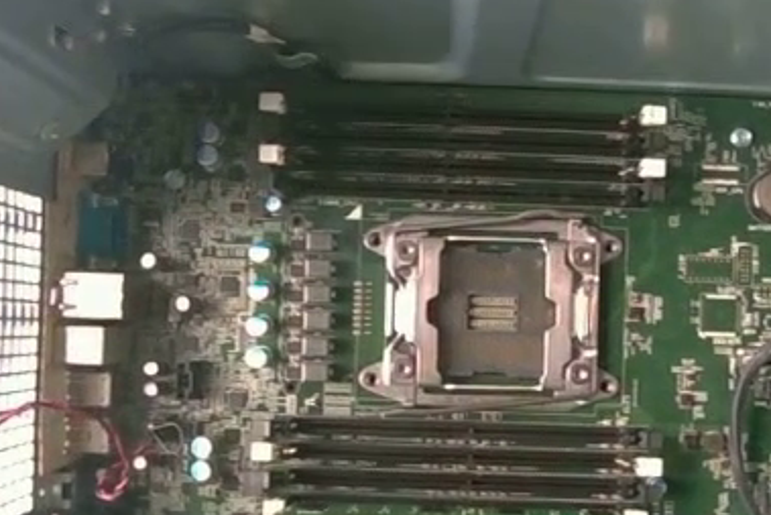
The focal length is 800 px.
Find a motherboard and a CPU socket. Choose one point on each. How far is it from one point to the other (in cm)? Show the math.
Motherboard: at (446, 322), depth: about 32.2 cm
CPU socket: at (493, 298), depth: about 32.3 cm
Gap in the image plane: about 2.1 cm
Depth gap = 32.3 - 32.2 = 0.1 cm
Straight-line distance = sqrt(gap in the image plane^2 + depth gap^2) = sqrt(2.1^2 + 0.1^2) = 2.1 cm
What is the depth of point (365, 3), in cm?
25.6
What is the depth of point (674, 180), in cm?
32.7
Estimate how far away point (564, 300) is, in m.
0.320
